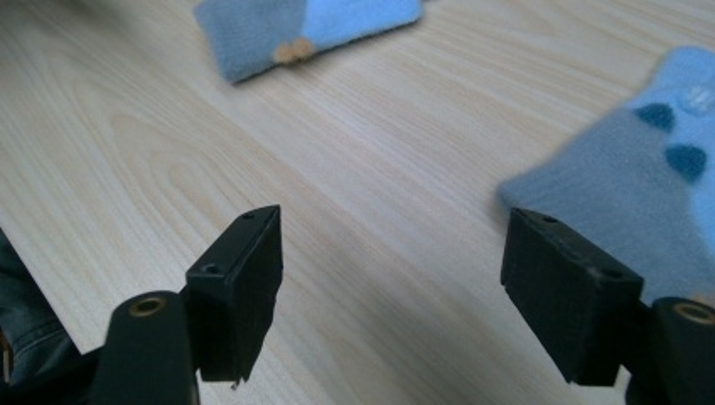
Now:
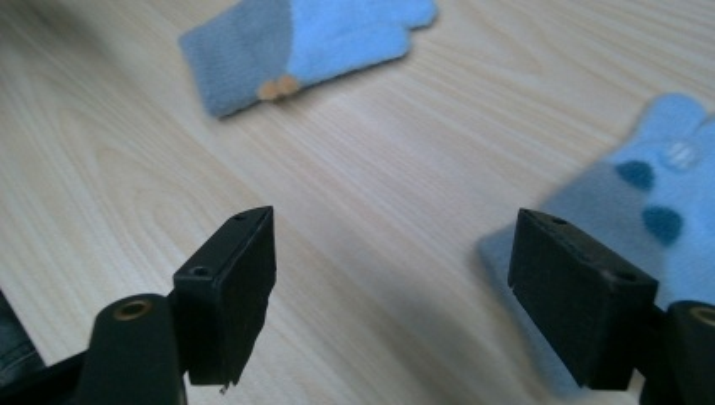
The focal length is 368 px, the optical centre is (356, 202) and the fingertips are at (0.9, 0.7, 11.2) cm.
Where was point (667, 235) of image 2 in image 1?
[692, 170]
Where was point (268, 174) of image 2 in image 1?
[284, 134]
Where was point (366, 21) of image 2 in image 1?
out of view
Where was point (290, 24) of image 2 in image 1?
out of view
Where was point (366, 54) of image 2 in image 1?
[379, 19]
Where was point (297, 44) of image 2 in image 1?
[311, 11]
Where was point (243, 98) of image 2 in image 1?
[259, 61]
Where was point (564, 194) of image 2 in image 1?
[582, 140]
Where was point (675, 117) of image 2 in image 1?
[691, 66]
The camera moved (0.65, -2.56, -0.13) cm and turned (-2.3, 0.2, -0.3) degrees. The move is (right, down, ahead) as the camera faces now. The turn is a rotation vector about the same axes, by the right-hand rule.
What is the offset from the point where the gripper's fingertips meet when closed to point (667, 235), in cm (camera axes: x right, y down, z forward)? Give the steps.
In image 1: (692, 170)
Lens distortion: small
With the camera's turn undone = (692, 170) rotated by (2.3, -0.2, 0.3) degrees = (691, 157)
Parallax in y = 157 − 235 = -78 px
Pixels from centre = 157 − 202 = -45 px
Depth = (focal length × move down − pixels from centre × move ahead) / parallax = (368 × (-2.56) − (-45) × (-0.13)) / (-78) = (-942.08 − 5.85) / (-78) = -947.93 / (-78) = 12.2 cm
Right of the camera = (x − centre x) × depth / focal length = (667 − 356) × 12.2 / 368 = 10.3 cm
Down from the camera = (y − centre y) × depth / focal length = (235 − 202) × 12.2 / 368 = 1.1 cm
Offset = (right, down, depth) − fingertips = (10.3, 1.1, 12.2) − (0.9, 0.7, 11.2) = (9.4, 0.4, 1.0) cm
Between the fingers? no
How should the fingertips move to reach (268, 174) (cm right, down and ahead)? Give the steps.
In image 1: (284, 134)
Lens distortion: small
With the camera's turn undone = (284, 134) rotated by (2.3, -0.2, 0.3) degrees = (282, 118)
Parallax in y = 118 − 174 = -56 px
Pixels from centre = 118 − 202 = -84 px
Depth = (focal length × move down − pixels from centre × move ahead) / parallax = (368 × (-2.56) − (-84) × (-0.13)) / (-56) = (-942.08 − 10.92) / (-56) = -953 / (-56) = 17.0 cm
Right of the camera = (x − centre x) × depth / focal length = (268 − 356) × 17.0 / 368 = -4.1 cm
Down from the camera = (y − centre y) × depth / focal length = (174 − 202) × 17.0 / 368 = -1.3 cm
Offset = (right, down, depth) − fingertips = (-4.1, -1.3, 17.0) − (0.9, 0.7, 11.2) = (-5.0, -2.0, 5.8) cm
Between the fingers? no
